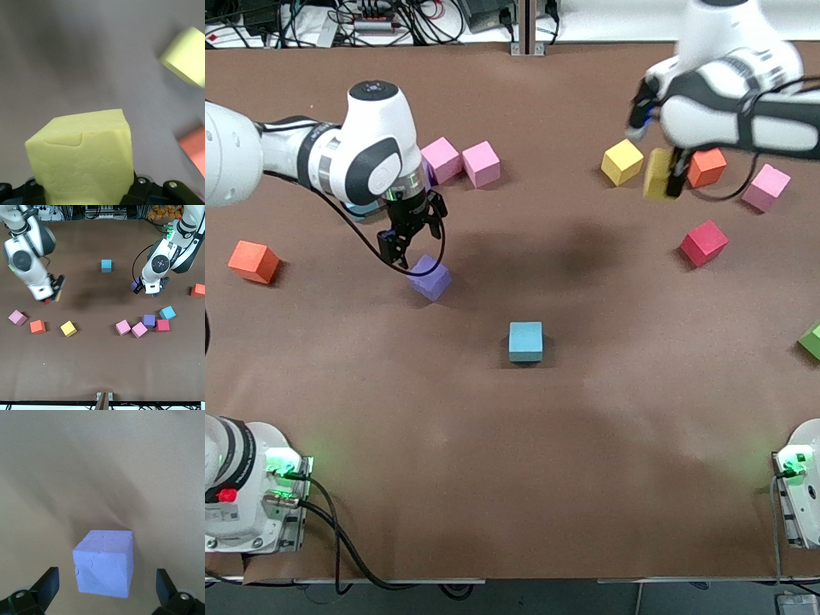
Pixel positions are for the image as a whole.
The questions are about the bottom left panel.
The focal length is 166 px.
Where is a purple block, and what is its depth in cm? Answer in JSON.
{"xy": [105, 568], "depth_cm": 18.1}
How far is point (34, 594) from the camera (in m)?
0.113
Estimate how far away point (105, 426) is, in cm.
19.0
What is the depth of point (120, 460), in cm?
19.8
